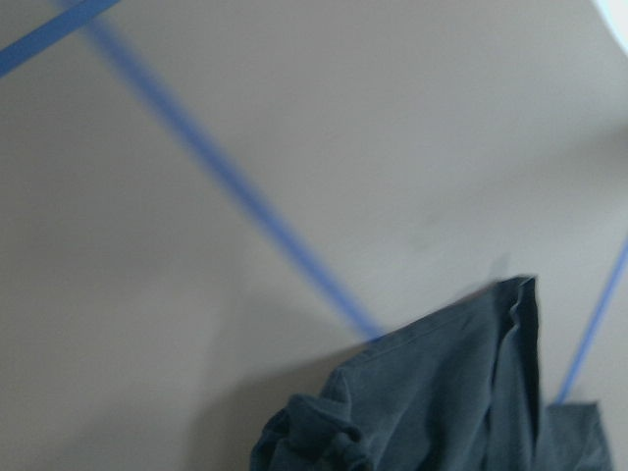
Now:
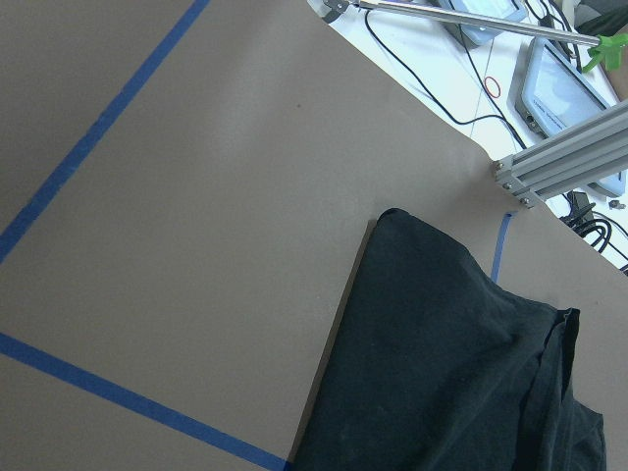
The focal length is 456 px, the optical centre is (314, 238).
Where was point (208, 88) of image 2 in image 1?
out of view
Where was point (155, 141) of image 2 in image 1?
out of view
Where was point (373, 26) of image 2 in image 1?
out of view
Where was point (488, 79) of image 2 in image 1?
out of view
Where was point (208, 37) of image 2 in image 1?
out of view
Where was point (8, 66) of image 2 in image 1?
out of view
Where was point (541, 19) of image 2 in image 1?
out of view
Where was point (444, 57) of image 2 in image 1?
out of view
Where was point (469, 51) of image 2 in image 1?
out of view
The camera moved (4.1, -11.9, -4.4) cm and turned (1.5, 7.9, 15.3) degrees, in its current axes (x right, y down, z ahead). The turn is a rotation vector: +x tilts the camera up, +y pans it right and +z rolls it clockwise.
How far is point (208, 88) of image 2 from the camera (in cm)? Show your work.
Same point in image 1: out of view, so can't triangulate
Depth by eye ≈ 38.2 cm
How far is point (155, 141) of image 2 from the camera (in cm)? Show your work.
Same point in image 1: out of view, so can't triangulate
Depth by eye ≈ 34.5 cm
